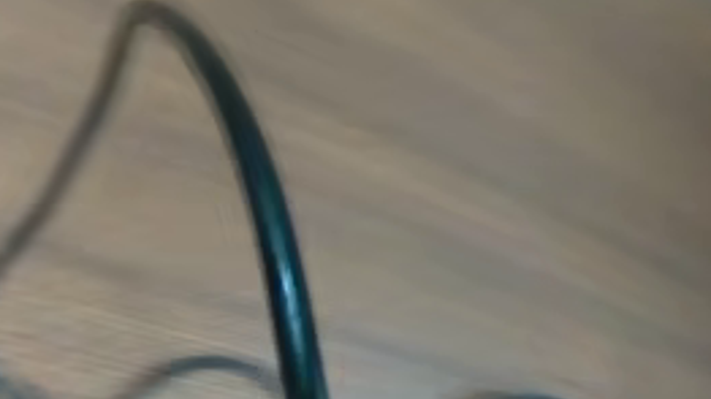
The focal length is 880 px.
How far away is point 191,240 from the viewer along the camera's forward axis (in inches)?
13.41

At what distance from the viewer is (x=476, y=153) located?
0.454m

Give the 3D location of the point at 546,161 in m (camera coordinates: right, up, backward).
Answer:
(0.106, 0.021, -0.488)

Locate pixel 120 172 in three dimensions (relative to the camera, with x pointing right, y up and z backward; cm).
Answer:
(-8.8, 1.0, -32.9)

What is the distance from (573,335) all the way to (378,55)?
0.591 ft

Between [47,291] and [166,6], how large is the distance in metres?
0.127

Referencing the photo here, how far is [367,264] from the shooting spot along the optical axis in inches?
15.44

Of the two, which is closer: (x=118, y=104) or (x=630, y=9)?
(x=118, y=104)

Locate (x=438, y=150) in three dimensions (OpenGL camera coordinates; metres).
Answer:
(0.041, 0.025, -0.438)

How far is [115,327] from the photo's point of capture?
0.314 m

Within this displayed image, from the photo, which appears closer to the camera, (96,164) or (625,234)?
(96,164)

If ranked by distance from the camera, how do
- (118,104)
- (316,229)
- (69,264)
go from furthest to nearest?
(316,229)
(118,104)
(69,264)

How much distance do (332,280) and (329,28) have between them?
12.0 centimetres

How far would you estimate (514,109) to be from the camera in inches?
18.97

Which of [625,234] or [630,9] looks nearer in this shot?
[625,234]

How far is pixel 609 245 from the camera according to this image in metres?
0.505

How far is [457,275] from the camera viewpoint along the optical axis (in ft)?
1.395

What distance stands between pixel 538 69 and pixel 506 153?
67 mm

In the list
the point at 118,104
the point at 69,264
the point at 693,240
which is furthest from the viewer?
the point at 693,240

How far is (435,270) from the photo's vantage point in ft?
1.369

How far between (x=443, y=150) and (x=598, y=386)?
0.502 ft

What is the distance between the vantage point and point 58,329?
0.990 feet

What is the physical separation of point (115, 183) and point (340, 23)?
0.145m
